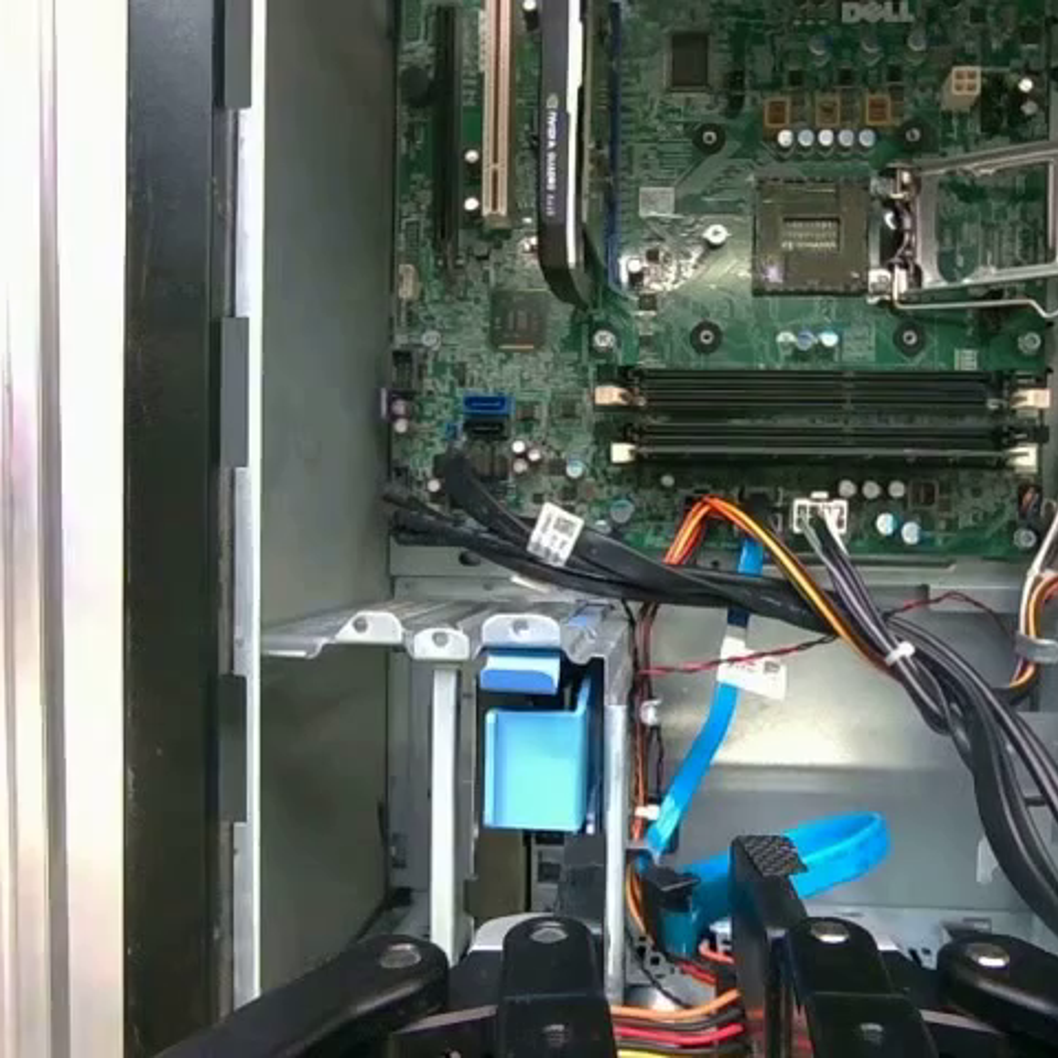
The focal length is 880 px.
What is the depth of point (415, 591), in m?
0.349
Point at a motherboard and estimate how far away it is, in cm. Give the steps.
Location: (682, 285)
Endpoints: (395, 262), (1042, 281)
Size in the image = √((1042 - 395)² + (281 - 262)²) = 647 px
True size ≈ 23.6 cm
Distance from the camera = focal length × true size / size in the image = 880 × 23.6 / 647 = 32.1 cm
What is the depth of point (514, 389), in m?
0.332
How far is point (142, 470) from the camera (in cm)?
18.0
